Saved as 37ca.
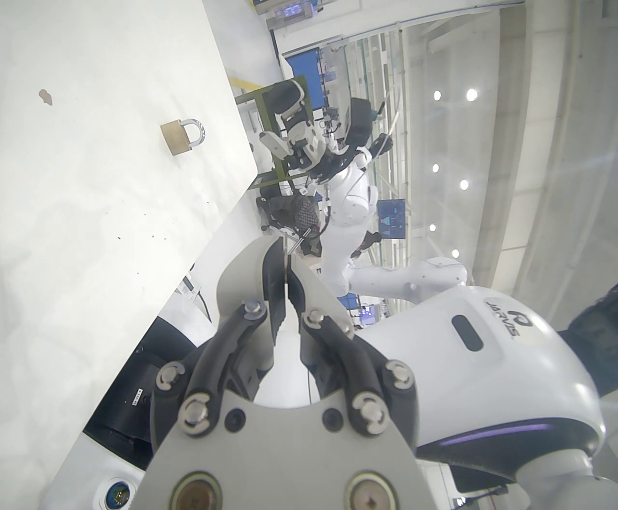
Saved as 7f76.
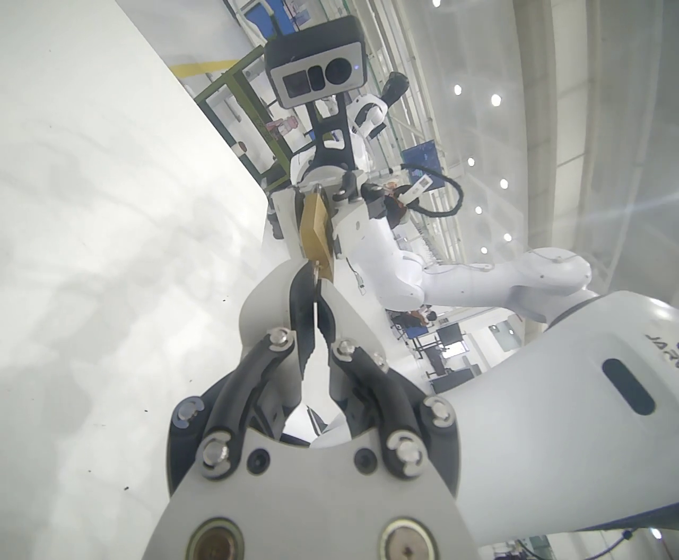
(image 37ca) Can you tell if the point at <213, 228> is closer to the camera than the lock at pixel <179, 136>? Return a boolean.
false

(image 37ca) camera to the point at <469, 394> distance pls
about 297 mm

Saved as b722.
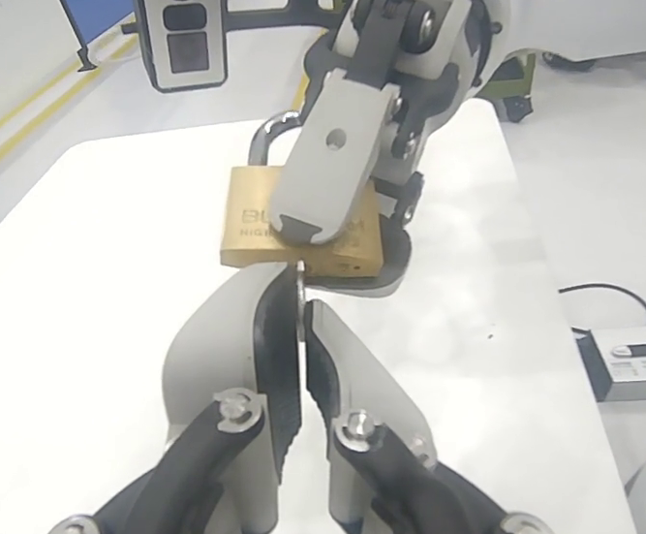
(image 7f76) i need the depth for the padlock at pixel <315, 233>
about 123 mm

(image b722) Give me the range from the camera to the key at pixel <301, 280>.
about 125 mm

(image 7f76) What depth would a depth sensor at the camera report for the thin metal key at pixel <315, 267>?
about 130 mm

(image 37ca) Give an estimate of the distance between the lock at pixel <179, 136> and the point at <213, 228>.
about 163 mm

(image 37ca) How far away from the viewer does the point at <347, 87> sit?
about 4577 mm

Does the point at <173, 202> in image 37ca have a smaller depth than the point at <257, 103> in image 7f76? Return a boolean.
true

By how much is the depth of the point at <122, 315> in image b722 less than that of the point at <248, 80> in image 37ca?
2534 mm

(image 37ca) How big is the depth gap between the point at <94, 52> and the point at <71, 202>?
about 34 mm

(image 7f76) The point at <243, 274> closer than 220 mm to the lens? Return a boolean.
false

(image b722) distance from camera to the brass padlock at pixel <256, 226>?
about 126 mm

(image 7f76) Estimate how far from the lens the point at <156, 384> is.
about 212 mm

